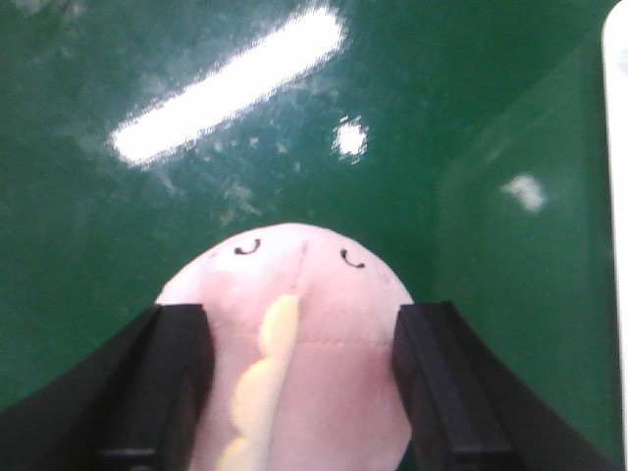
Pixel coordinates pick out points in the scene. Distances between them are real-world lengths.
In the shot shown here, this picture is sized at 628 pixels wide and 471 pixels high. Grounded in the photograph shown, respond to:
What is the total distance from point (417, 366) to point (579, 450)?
0.029m

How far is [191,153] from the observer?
19.9 centimetres

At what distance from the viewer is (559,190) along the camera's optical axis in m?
0.196

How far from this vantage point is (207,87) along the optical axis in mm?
205

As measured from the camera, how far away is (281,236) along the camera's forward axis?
0.414ft

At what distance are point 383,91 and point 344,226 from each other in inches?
2.37

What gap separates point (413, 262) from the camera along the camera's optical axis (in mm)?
190

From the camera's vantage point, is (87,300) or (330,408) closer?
(330,408)

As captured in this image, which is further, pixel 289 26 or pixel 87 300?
pixel 289 26

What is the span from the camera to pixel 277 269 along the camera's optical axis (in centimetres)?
11.8

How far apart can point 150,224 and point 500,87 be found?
0.508ft

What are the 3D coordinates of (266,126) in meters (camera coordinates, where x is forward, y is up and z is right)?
(0.201, 0.036, -0.014)

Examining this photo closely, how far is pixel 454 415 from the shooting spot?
77 mm

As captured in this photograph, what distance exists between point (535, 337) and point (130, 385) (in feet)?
0.510

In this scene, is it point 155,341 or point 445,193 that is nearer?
point 155,341

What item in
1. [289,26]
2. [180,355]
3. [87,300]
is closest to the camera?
[180,355]

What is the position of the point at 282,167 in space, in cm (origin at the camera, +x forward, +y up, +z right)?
(19.8, 1.9, -0.8)

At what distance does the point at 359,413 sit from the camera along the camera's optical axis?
110 mm

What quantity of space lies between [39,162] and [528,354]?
20.6 centimetres

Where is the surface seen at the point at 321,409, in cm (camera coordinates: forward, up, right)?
(10.7, -4.3, 0.5)

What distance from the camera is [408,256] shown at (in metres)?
0.191

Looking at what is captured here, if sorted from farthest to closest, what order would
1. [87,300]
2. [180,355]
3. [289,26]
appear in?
[289,26] → [87,300] → [180,355]

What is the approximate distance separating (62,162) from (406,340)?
16.2 cm
